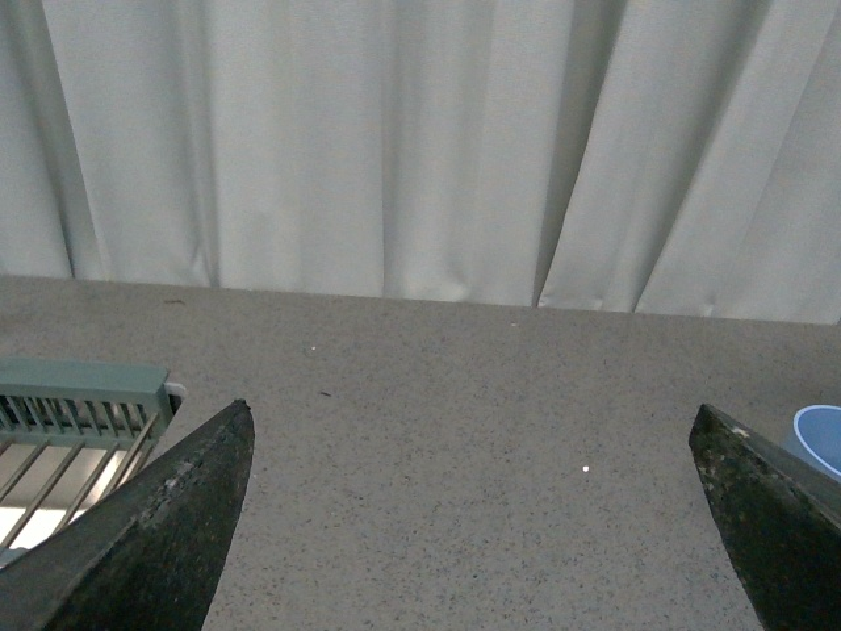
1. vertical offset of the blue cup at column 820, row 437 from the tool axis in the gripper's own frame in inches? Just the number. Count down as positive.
+7.7
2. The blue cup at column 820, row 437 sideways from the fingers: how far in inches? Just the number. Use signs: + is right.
+11.3
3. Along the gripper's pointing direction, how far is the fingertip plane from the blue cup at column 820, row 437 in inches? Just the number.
8.4
